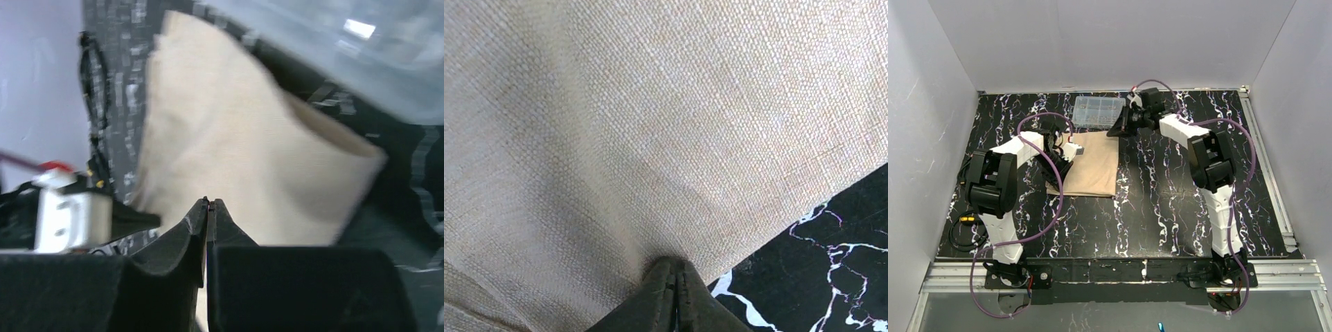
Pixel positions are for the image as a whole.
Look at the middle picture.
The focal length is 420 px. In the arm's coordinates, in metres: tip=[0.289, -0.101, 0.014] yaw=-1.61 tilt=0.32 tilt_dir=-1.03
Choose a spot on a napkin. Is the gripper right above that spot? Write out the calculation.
Napkin: at (569, 124)
Spot straight below the gripper: (674, 265)
Offset right in the image: about -0.027 m
Offset up in the image: about 0.061 m
Image right, in the arm's axes = (cos(yaw), sin(yaw)) = (cos(-1.61), sin(-1.61)) = (-0.039, -0.999)
Image up, in the arm's axes = (-sin(yaw), cos(yaw)) = (0.999, -0.039)
Move = offset right * image right + offset up * image up = -0.027 * (-0.039, -0.999) + 0.061 * (0.999, -0.039) = (0.062, 0.025) m
New position = tip + move = (0.289, -0.101) + (0.062, 0.025) = (0.351, -0.076) m
Length of the move = sqrt(0.062^2 + 0.025^2) = 0.067 m
Lined up (within 0.02 m)? 0.067 >= 0.02, so no
